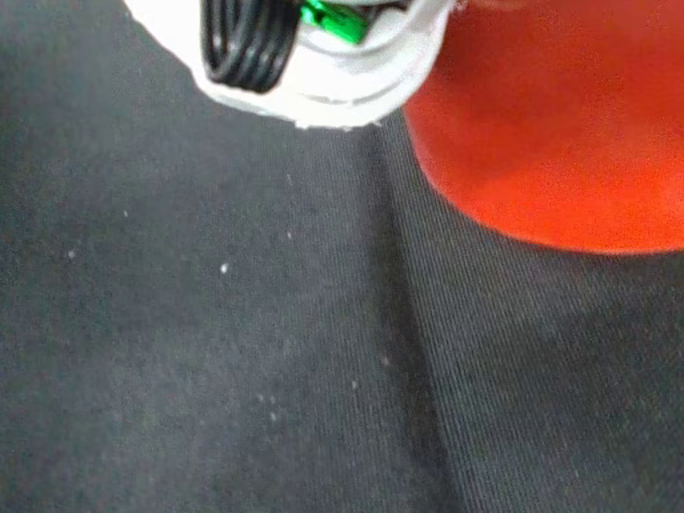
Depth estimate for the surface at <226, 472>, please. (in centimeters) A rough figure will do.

13

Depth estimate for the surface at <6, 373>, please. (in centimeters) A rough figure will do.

16

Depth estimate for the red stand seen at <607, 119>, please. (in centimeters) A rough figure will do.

12

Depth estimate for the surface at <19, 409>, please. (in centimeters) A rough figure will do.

15

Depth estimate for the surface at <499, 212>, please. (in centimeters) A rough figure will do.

14

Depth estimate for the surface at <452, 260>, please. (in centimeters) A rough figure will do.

14

